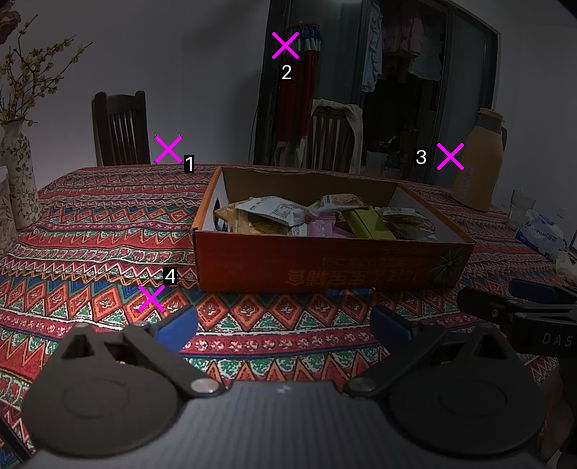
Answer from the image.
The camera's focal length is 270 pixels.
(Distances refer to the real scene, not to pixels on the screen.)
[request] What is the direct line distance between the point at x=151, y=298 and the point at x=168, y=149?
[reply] 158.0 cm
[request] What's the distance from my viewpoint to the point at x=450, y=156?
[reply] 223.4 cm
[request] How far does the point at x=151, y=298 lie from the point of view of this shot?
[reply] 24.1 cm
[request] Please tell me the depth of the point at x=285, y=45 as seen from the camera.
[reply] 129.2 cm
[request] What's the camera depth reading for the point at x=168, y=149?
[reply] 154.7 cm
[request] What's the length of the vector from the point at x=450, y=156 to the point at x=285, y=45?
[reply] 193.2 cm
